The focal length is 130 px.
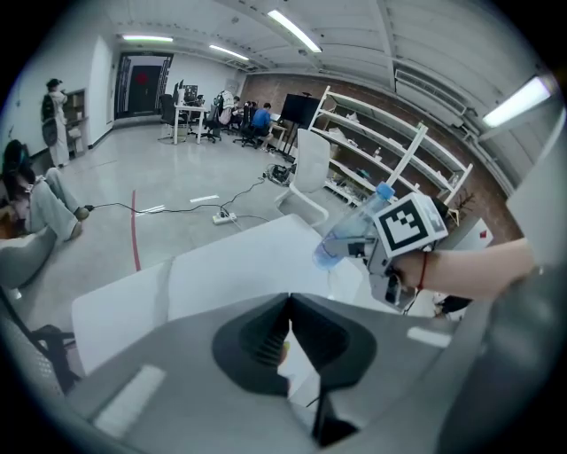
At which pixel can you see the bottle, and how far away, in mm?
(349,232), 241 mm

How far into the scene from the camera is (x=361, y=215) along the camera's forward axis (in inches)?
8.79

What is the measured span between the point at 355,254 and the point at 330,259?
0.279 feet

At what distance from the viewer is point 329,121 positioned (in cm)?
265.4

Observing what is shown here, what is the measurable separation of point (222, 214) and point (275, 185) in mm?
1064

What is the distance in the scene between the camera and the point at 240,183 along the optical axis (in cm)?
162.4

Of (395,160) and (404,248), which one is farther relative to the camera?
(395,160)

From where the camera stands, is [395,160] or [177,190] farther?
[395,160]

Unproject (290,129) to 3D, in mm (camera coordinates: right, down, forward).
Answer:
(65, -2726, 3246)

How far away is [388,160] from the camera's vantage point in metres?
2.209

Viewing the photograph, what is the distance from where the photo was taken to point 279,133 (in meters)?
3.498

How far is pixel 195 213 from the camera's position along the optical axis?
1012 mm

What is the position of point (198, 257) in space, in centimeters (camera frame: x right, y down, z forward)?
(-28.0, 9.8, 37.1)

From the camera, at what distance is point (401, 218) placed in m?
0.136

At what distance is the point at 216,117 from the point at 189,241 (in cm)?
294.4

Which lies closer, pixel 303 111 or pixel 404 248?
pixel 404 248

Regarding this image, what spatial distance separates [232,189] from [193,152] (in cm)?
138.3

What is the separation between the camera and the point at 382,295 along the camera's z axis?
0.166m
